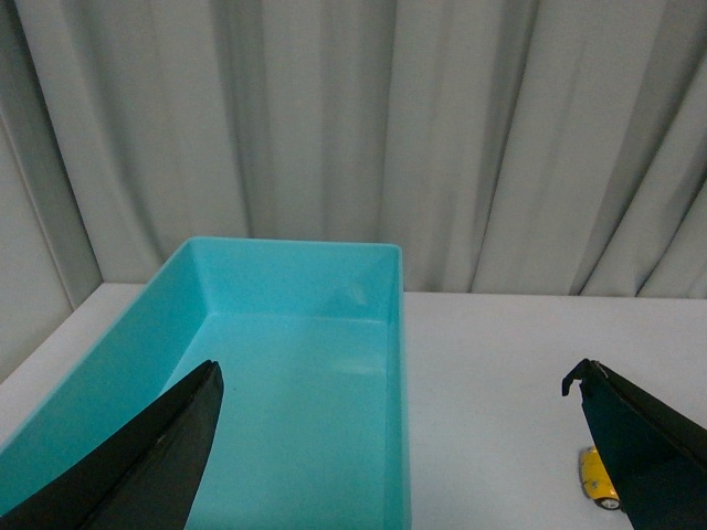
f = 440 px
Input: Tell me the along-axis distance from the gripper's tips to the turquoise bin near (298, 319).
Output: 14.0 in.
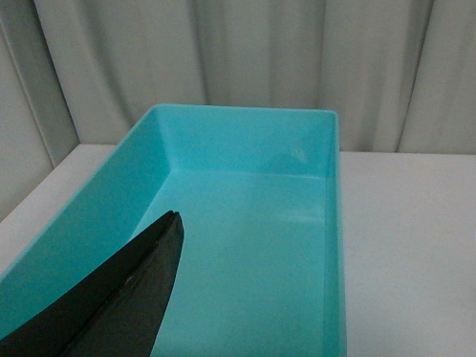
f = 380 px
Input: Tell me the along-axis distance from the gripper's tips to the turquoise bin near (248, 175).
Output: 14.0 in.
